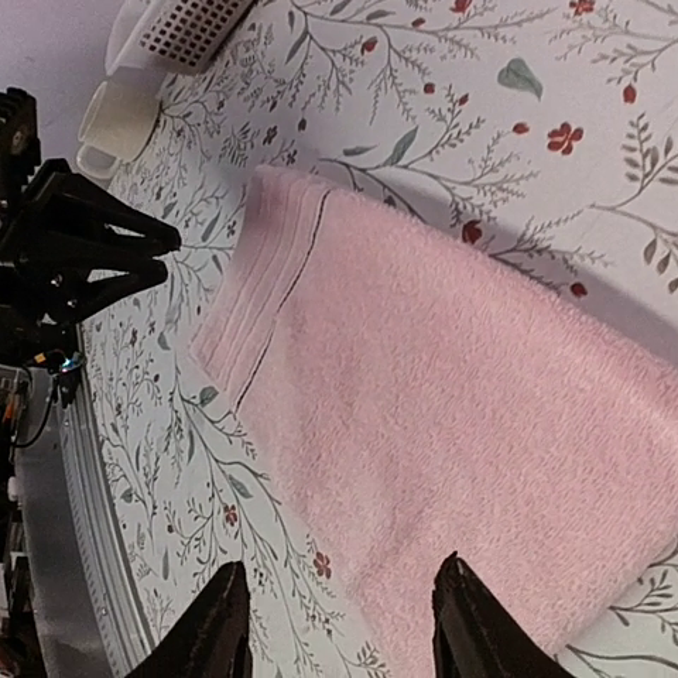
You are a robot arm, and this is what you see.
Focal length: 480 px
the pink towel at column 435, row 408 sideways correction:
right: 3.9 cm
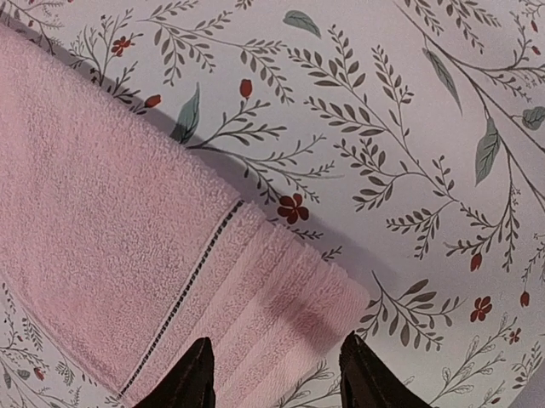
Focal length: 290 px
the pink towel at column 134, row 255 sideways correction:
left: 7.5 cm
